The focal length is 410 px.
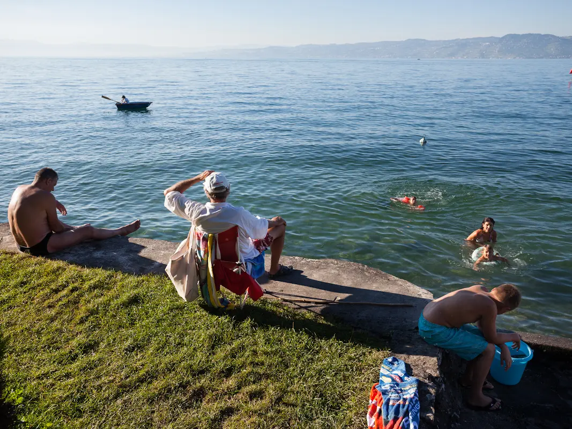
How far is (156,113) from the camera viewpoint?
32188mm

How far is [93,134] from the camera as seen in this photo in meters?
24.2

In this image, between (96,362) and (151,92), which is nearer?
(96,362)

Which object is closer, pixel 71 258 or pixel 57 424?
pixel 57 424

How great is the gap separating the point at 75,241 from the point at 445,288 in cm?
707

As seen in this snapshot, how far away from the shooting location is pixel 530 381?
490cm

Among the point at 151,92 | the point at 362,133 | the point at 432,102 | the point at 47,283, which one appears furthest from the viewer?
the point at 151,92

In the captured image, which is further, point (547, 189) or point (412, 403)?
point (547, 189)

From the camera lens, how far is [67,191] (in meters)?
14.6

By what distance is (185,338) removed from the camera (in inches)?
180

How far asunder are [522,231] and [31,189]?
1128 cm

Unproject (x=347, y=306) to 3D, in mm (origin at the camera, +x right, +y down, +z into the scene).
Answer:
(799, 1202, 5344)

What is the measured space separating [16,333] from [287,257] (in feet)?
12.6

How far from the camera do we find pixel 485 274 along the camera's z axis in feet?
29.3

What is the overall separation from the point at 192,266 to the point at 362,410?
8.00ft

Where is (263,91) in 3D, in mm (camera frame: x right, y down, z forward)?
(-2652, -14490, 48125)

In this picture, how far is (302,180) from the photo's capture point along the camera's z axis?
15164 millimetres

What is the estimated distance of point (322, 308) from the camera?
17.4 ft

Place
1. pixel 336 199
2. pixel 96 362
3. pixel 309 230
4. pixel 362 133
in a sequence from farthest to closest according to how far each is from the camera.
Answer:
pixel 362 133, pixel 336 199, pixel 309 230, pixel 96 362

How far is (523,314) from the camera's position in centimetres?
754

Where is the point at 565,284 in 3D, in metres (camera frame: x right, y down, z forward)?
(5.84, 1.46, 8.52)

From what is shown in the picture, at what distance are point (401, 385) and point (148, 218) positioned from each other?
9997 millimetres

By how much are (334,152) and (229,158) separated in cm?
491
